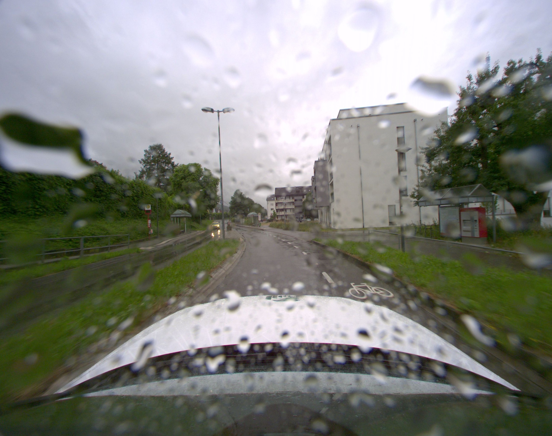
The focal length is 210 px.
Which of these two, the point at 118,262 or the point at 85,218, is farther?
the point at 85,218

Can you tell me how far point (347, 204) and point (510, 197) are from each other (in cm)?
1402

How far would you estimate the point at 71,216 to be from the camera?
13539 mm

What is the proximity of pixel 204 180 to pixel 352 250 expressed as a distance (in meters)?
50.1

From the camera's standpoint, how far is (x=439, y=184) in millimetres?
12229

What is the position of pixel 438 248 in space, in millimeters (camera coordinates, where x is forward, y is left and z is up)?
(10042, -7698, -1501)

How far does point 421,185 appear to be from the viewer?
1530 centimetres

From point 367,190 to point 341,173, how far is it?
147 inches

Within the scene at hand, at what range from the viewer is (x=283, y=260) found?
7.64 m

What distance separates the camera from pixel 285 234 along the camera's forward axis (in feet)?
68.2

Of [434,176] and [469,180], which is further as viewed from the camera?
[434,176]

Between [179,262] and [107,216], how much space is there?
50.5 feet

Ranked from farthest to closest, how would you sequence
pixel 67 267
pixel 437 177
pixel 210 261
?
1. pixel 437 177
2. pixel 67 267
3. pixel 210 261

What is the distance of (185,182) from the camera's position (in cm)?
4880

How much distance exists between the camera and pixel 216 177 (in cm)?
5562

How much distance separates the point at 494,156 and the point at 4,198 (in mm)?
24241

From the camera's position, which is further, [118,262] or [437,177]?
[437,177]

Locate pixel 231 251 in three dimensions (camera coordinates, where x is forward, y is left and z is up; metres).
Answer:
(9.10, 2.12, -1.50)

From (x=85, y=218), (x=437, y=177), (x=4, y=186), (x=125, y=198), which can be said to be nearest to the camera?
(x=4, y=186)

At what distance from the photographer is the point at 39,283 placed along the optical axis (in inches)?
241

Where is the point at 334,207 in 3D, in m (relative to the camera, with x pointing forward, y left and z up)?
(26.23, -6.90, 1.20)

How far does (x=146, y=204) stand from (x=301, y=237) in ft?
46.4

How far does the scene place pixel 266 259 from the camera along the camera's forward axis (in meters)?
7.96
